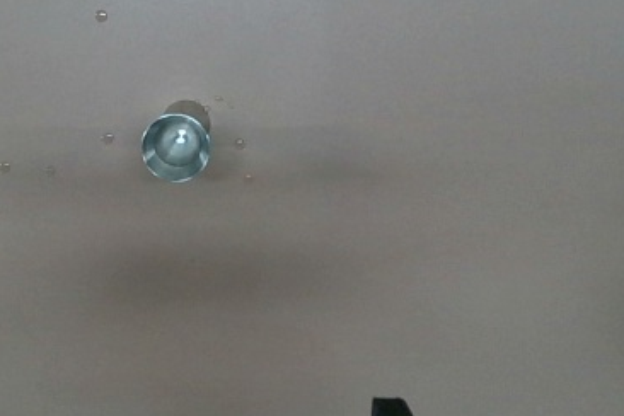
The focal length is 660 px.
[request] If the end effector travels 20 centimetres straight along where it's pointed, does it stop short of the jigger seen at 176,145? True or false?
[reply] True
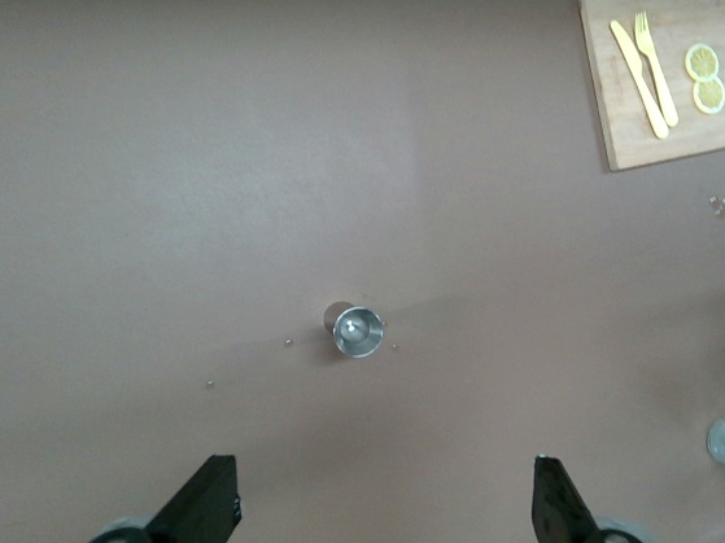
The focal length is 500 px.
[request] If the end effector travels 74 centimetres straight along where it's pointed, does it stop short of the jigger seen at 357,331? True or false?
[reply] False
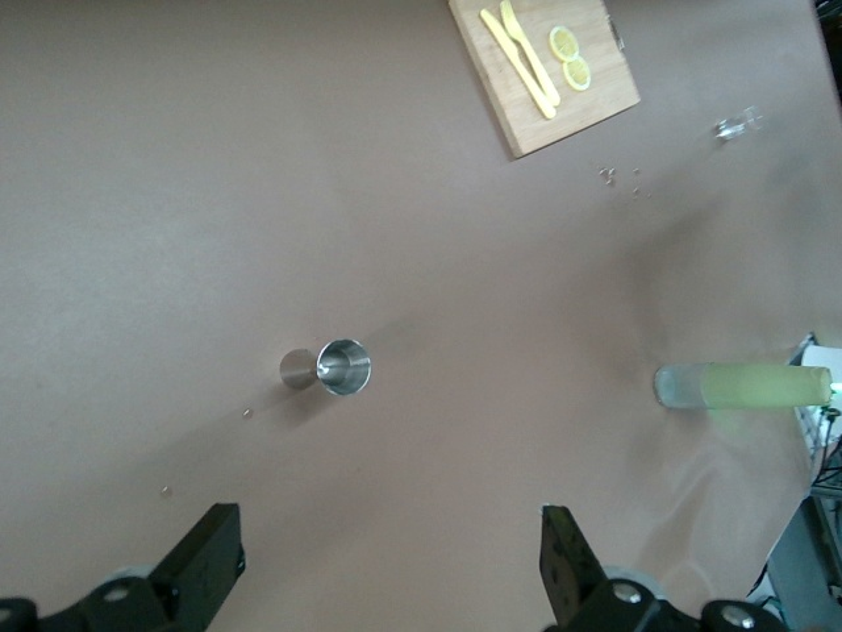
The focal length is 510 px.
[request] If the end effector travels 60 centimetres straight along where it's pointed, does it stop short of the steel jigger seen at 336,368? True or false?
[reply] False
